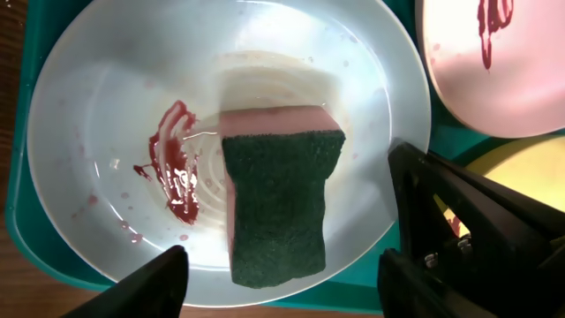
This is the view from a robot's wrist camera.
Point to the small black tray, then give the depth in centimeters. No small black tray in view.
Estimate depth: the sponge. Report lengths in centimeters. About 13.7 centimeters.
